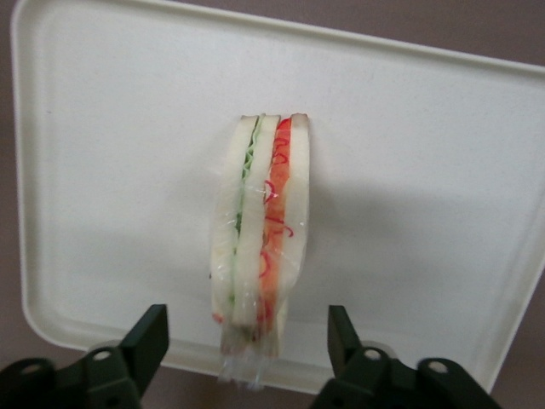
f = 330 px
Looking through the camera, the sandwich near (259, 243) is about 6.7 inches away.
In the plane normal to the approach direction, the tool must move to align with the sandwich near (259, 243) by 0.2 inches right and 1.3 inches up.
